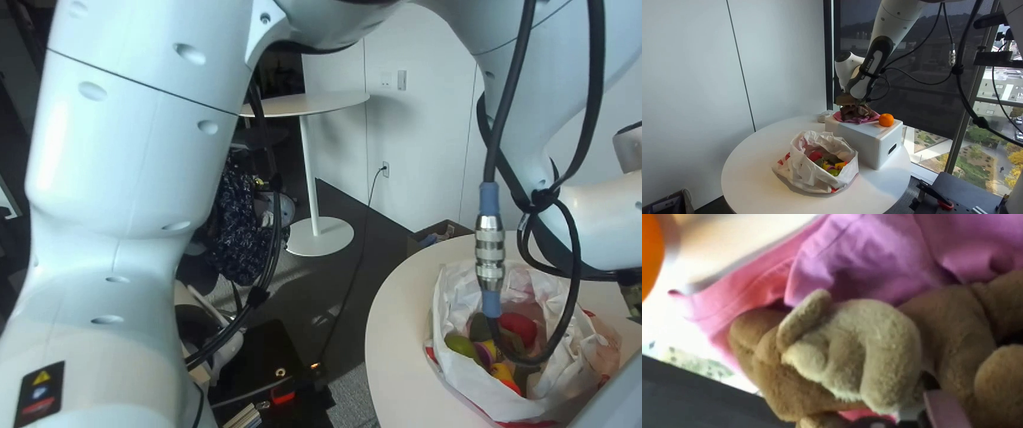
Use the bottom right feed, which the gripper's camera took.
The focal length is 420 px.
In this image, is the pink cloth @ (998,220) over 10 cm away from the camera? yes
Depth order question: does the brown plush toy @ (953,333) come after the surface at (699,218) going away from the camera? no
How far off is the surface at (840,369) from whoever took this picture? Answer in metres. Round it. 0.14 m
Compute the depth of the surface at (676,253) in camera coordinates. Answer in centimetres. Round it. 22 cm
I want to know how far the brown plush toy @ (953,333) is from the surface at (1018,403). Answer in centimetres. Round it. 4 cm
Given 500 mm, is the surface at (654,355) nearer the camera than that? no
